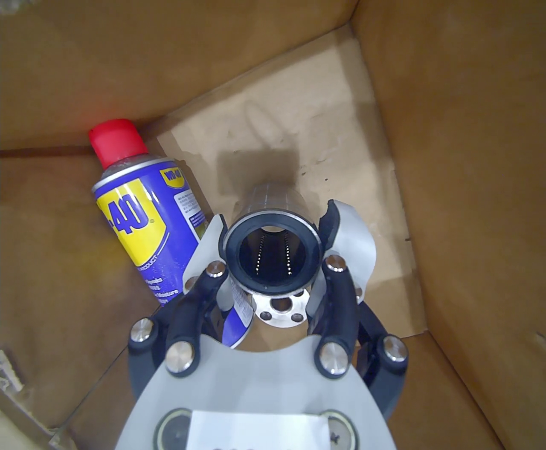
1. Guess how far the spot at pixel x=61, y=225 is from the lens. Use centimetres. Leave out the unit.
12.6
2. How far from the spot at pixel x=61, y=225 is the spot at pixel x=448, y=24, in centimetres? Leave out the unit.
22.1
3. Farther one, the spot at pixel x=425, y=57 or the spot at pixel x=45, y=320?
spot at pixel x=45, y=320
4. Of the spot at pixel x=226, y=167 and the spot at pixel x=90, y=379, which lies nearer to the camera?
spot at pixel x=90, y=379
